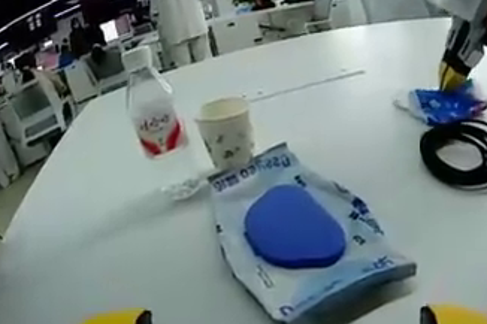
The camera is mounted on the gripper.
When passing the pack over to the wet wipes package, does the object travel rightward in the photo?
No
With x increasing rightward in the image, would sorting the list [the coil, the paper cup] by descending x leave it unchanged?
Yes
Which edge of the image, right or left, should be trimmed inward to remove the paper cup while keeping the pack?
Left
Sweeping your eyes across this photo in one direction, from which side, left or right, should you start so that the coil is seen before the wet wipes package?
Right
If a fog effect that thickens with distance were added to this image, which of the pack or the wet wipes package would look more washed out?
The pack
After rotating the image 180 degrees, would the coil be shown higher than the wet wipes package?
No
